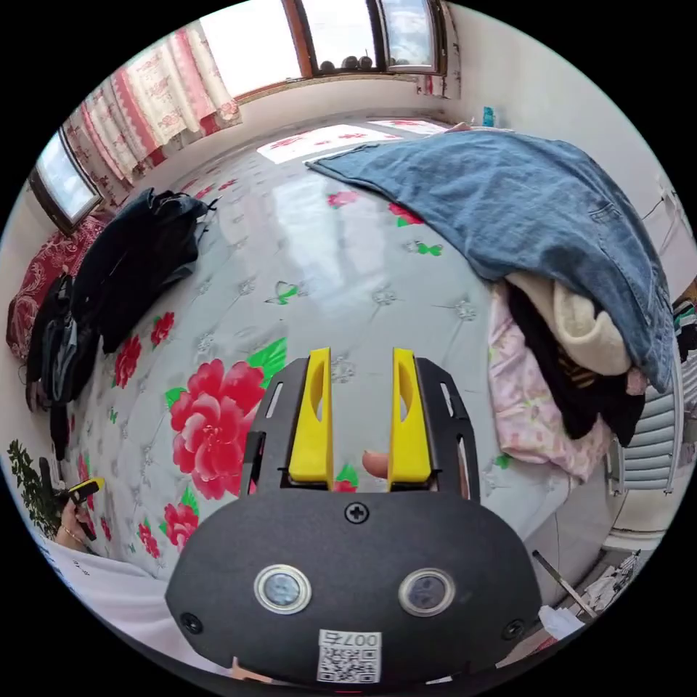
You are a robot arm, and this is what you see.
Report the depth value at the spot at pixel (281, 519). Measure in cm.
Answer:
4.2
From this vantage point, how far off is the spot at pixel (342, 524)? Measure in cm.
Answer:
4.1
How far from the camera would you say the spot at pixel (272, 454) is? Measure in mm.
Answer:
65
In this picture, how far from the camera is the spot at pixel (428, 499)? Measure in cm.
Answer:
4.5
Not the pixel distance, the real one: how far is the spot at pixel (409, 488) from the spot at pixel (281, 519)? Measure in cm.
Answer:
4.2
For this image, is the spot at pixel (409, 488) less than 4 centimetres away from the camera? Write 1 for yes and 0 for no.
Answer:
0
